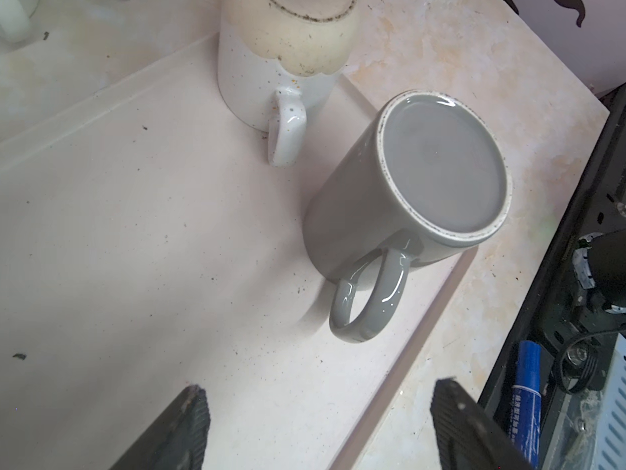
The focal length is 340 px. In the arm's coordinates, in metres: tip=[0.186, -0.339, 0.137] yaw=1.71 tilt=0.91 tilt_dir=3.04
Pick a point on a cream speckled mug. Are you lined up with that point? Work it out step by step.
Cream speckled mug: at (289, 15)
Going straight down, the gripper lands at: (254, 387)
Offset right in the picture ≈ -0.008 m, after correcting for the viewing angle (in raw pixels, the point is right of the landing spot)
Offset up in the picture ≈ 0.174 m
Picture right, in the arm's axes = (cos(yaw), sin(yaw)) = (cos(1.71), sin(1.71)) = (-0.139, 0.990)
Picture up, in the arm's axes = (-sin(yaw), cos(yaw)) = (-0.990, -0.139)
Move = offset right × picture right + offset up × picture up = -0.008 × (-0.139, 0.990) + 0.174 × (-0.990, -0.139) = (-0.171, -0.032) m
Goal = tip + move = (0.186, -0.339) + (-0.171, -0.032) = (0.015, -0.371) m
Distance to move = √((-0.171)² + (-0.032)²) = 0.174 m
Lined up (within 0.02 m)? 0.174 ≥ 0.02, so no
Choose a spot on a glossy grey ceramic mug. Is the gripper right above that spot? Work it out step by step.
Glossy grey ceramic mug: at (431, 177)
Going straight down, the gripper lands at: (254, 387)
Offset right in the picture ≈ 0.058 m
Offset up in the picture ≈ 0.084 m
Picture right, in the arm's axes = (cos(yaw), sin(yaw)) = (cos(1.71), sin(1.71)) = (-0.139, 0.990)
Picture up, in the arm's axes = (-sin(yaw), cos(yaw)) = (-0.990, -0.139)
Move = offset right × picture right + offset up × picture up = 0.058 × (-0.139, 0.990) + 0.084 × (-0.990, -0.139) = (-0.091, 0.046) m
Goal = tip + move = (0.186, -0.339) + (-0.091, 0.046) = (0.095, -0.293) m
Distance to move = √((-0.091)² + 0.046²) = 0.102 m
Lined up (within 0.02 m)? 0.102 ≥ 0.02, so no
